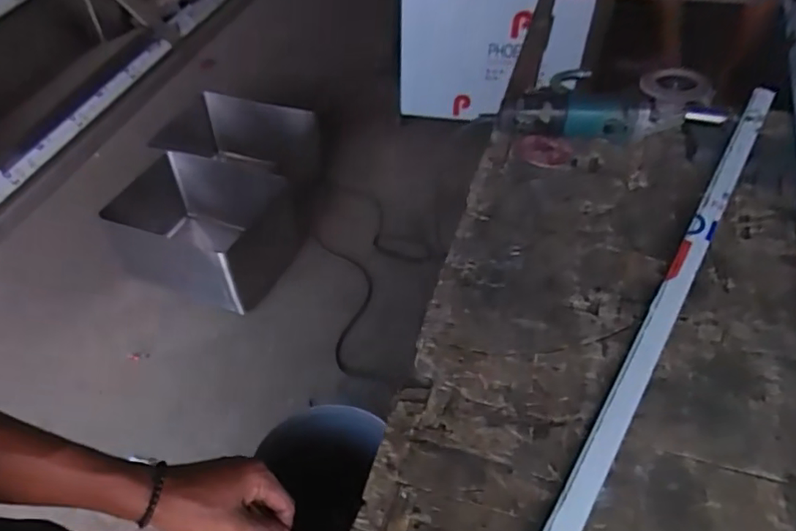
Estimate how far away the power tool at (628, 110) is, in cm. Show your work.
Opposite edges: (499, 119), (728, 112)
Physical size across the view ≈ 35.7 cm
Size in pixels = √((728 − 499)² + (119 − 112)²) = 229 px
Focal length ≈ 570 px
Depth = focal length × physical size ÷ size in pixels = 570 × 35.7 ÷ 229 = 88.9 cm
